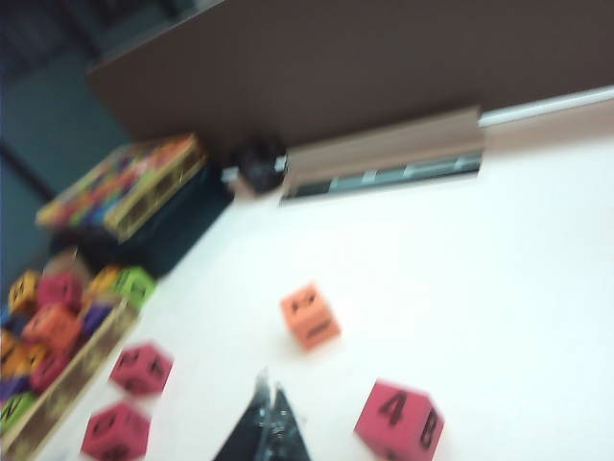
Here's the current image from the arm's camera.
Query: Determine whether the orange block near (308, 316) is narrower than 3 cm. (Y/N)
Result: N.
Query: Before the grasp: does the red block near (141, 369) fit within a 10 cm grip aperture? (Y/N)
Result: Y.
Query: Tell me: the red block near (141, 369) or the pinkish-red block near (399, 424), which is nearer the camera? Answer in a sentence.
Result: Of the red block near (141, 369) and the pinkish-red block near (399, 424), the camera is closer to the pinkish-red block.
